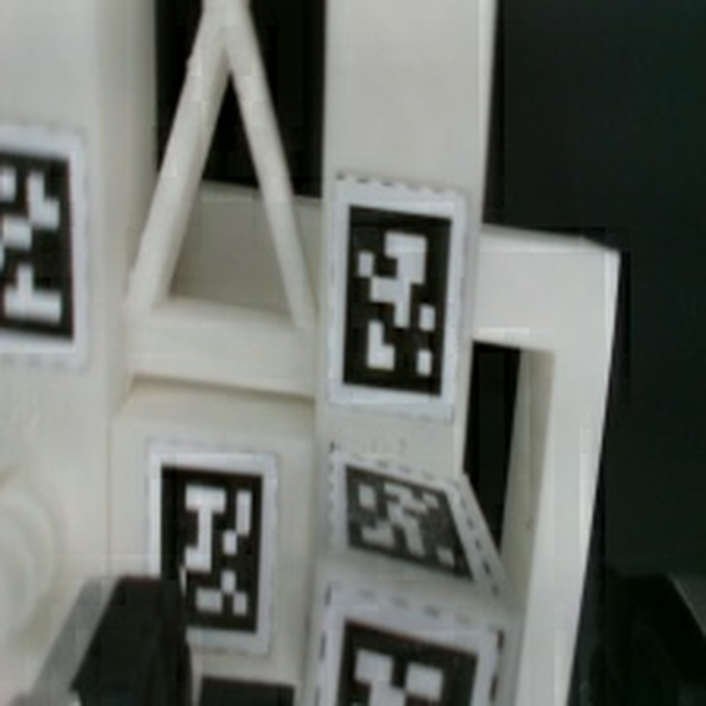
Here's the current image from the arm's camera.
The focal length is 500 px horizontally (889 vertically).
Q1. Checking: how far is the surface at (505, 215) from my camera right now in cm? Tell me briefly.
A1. The surface at (505, 215) sits about 19.3 cm away.

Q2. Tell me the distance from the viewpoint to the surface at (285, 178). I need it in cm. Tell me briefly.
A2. 10.6 cm, roughly.

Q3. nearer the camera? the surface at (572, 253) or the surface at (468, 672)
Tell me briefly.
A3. The surface at (468, 672) is nearer.

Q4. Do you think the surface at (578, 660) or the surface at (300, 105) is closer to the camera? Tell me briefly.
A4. Looks like the surface at (300, 105).

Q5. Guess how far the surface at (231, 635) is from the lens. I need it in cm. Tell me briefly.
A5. That's 10.8 cm.

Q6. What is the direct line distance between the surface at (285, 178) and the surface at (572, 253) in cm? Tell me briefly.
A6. I'd say 10.9 cm.

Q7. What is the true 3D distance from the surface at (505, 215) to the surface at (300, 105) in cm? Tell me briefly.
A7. That's roughly 8.2 cm.

